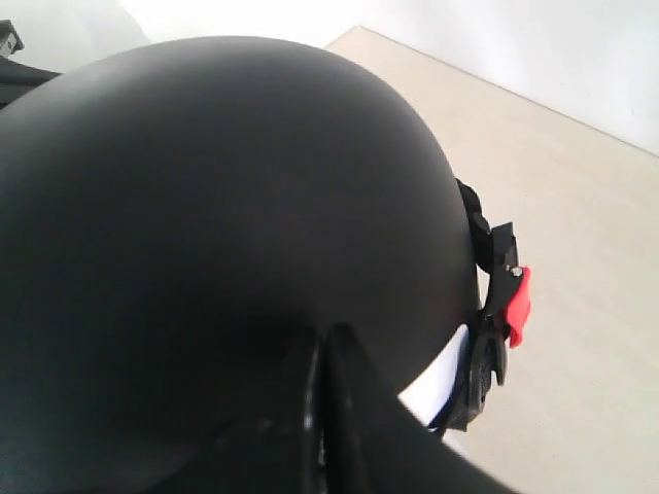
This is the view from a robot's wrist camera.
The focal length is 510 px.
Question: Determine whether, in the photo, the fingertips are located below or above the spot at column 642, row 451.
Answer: In the photo, the fingertips are above the spot at column 642, row 451.

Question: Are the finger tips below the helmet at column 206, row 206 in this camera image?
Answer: Yes.

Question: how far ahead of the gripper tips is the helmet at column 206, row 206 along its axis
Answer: 0.5 in in the pointing direction.

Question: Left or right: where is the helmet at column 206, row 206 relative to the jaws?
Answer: From what I can see, left.

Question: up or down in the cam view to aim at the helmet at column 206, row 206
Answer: Nudge it up.

